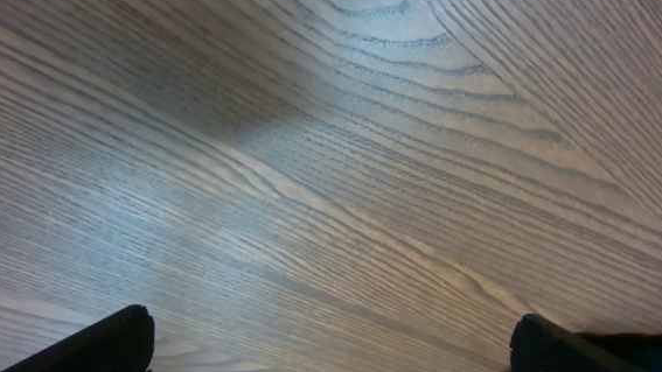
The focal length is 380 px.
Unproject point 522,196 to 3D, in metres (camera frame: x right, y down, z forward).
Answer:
(0.143, 0.008, 0.279)

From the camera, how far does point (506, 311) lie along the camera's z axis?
33.9cm

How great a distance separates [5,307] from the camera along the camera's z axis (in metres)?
0.25

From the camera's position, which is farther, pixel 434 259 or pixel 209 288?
pixel 434 259

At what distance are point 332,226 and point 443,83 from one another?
0.386 feet

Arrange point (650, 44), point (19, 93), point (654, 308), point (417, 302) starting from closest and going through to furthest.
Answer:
point (19, 93) → point (650, 44) → point (417, 302) → point (654, 308)

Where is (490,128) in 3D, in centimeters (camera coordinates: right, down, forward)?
(10.5, -3.8, 24.9)

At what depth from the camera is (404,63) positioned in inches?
8.62

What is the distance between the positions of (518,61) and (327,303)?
0.22m

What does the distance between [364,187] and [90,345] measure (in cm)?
19.6

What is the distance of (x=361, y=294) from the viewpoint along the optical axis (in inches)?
11.75

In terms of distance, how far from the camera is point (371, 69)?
8.57 inches

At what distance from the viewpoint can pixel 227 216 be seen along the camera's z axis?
0.808 ft

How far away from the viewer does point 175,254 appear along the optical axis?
9.99 inches

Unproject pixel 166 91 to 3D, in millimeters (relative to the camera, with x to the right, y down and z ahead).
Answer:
(-88, -51, 205)

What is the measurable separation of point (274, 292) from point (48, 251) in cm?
14.8

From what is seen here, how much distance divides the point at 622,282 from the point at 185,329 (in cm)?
39.1

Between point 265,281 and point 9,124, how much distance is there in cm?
17.6

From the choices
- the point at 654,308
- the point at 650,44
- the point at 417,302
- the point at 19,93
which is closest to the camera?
the point at 19,93

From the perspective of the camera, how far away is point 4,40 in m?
0.18

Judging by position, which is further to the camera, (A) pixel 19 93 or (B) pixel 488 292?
(B) pixel 488 292

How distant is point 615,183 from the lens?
0.29m

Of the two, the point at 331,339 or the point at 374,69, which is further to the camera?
the point at 331,339
